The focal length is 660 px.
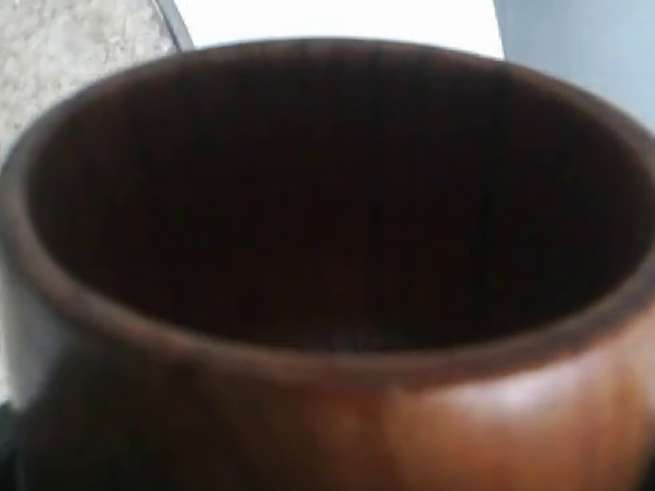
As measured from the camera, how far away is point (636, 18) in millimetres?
428

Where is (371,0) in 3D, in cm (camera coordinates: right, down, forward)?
(2.5, -13.9, 37.5)

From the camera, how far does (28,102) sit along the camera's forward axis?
240 mm

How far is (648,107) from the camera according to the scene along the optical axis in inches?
17.36

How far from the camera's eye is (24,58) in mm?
239

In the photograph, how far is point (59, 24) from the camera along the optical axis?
0.809 feet

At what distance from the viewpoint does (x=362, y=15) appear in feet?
1.22

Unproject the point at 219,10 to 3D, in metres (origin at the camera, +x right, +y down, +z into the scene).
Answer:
(-0.050, -0.109, 0.304)

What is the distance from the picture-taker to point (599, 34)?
445 mm

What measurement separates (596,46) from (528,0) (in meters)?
0.06

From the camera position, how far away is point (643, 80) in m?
0.44

